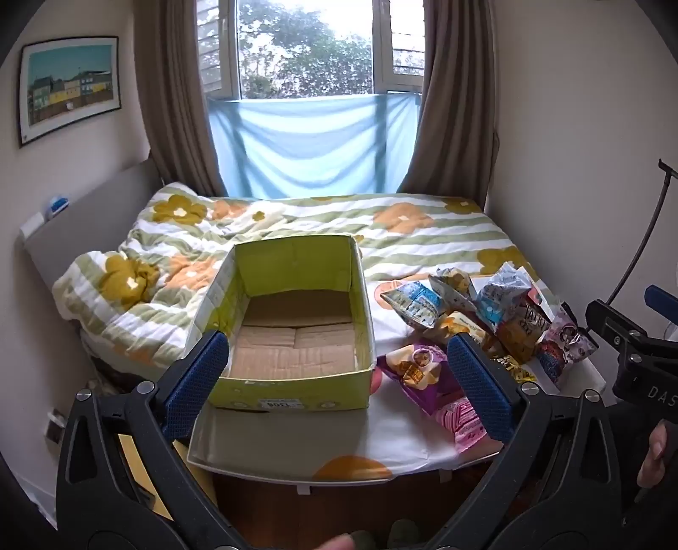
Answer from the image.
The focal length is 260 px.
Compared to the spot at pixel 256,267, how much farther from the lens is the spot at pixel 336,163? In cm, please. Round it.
~109 cm

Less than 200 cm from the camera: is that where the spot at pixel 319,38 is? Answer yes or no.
yes

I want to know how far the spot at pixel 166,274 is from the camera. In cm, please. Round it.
~87 cm

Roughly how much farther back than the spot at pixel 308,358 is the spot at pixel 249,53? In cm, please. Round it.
~76 cm

